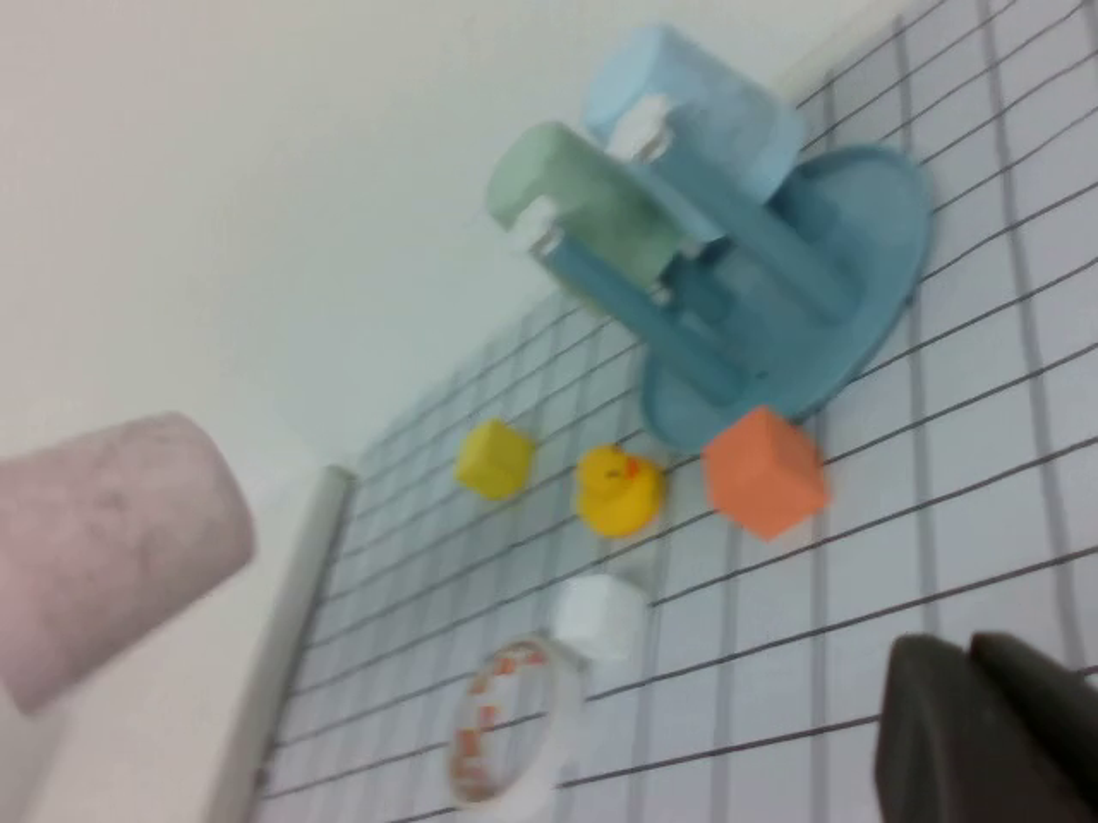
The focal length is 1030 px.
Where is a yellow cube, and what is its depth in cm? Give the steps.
Location: (498, 453)
Edges: (478, 493), (511, 429)
Span in the image = sqrt((511 - 478)^2 + (493 - 429)^2) = 72 px
Actual span ≈ 4.2 cm
Distance = focal length * actual span / span in the image = 1030 * 4.2 / 72 = 60.1 cm
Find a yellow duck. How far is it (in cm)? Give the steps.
Location: (620, 496)
Edges: (620, 450), (620, 535)
Span in the image = 535 - 450 = 85 px
Actual span ≈ 4.0 cm
Distance = focal length * actual span / span in the image = 1030 * 4.0 / 85 = 48.5 cm
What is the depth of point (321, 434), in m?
0.884
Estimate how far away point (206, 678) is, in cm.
86.6
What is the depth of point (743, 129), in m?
0.415
